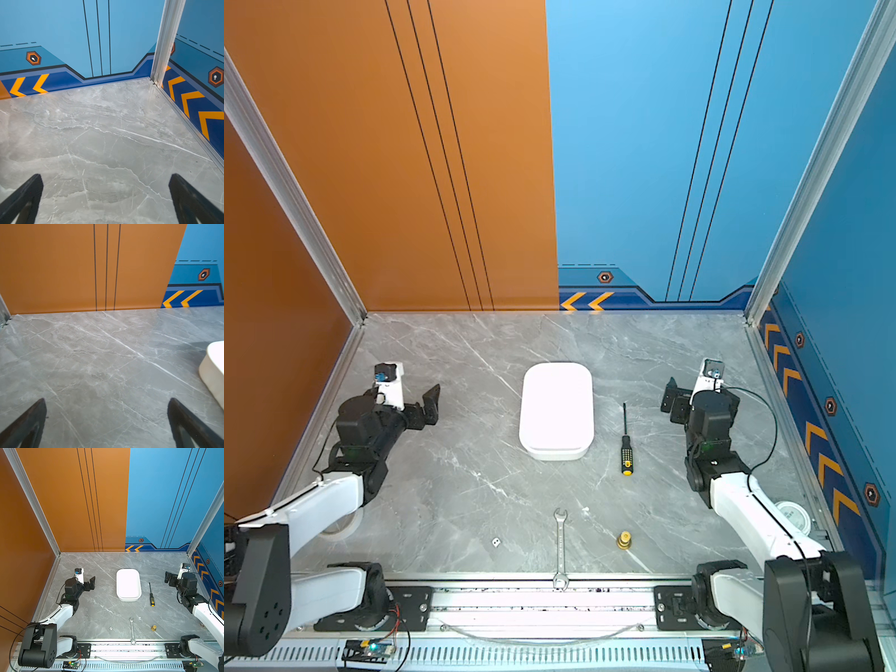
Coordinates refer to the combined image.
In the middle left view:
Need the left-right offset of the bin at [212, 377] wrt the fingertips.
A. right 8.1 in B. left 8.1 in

A

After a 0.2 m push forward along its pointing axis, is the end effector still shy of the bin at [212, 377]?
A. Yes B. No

B

